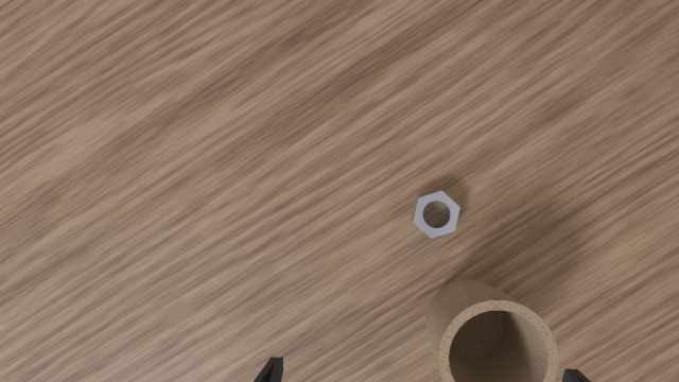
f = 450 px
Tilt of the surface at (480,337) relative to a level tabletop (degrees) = 0
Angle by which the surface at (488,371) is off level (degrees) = 87
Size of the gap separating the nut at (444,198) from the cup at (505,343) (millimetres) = 31
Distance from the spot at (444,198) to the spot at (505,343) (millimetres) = 95
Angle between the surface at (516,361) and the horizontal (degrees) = 88
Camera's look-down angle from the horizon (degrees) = 87
